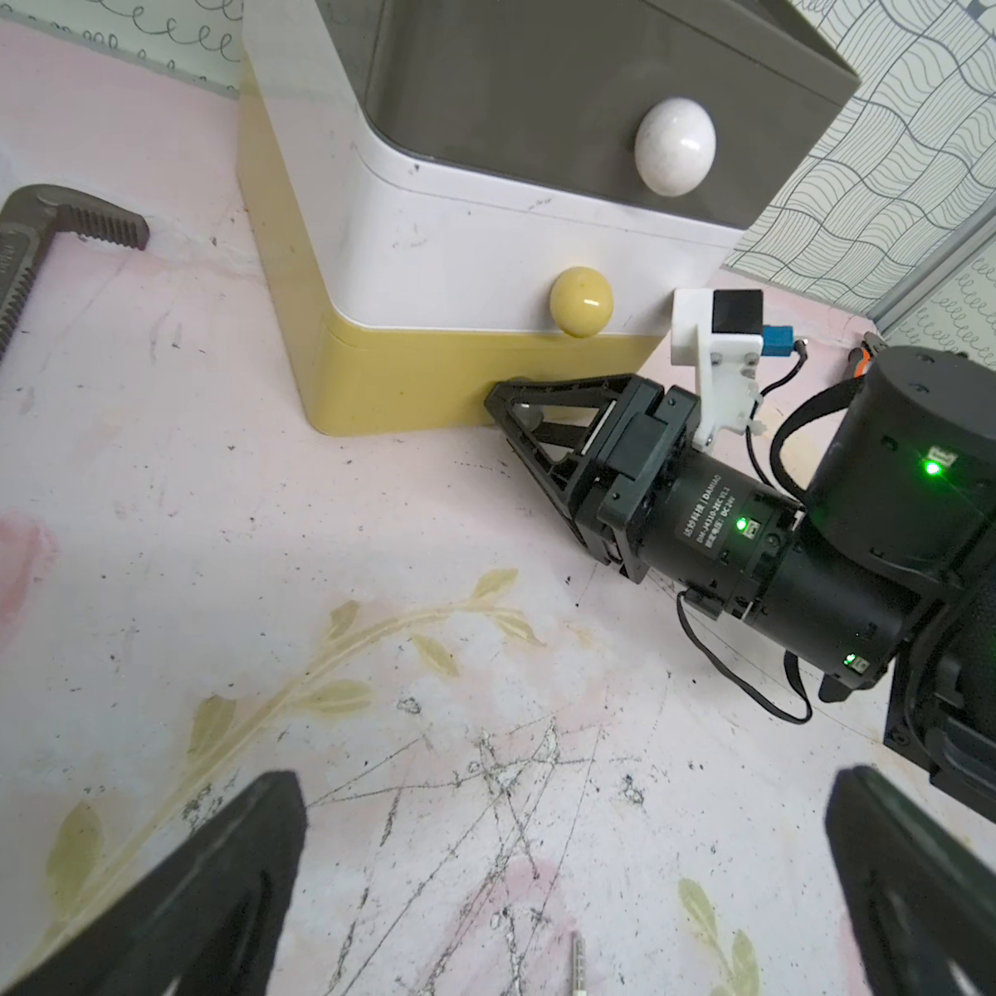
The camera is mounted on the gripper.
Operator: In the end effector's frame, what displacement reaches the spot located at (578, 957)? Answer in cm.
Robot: 0.5 centimetres right, 16.4 centimetres down and 5.4 centimetres forward to get there.
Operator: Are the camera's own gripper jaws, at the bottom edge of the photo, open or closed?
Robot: Open, with the jaws wide apart
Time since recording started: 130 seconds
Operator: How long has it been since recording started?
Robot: 130 seconds
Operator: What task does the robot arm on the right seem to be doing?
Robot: It seems to be gripping a knob to open or close a drawer of the small cabinet.
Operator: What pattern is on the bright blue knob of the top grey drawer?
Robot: The knob is white, not blue
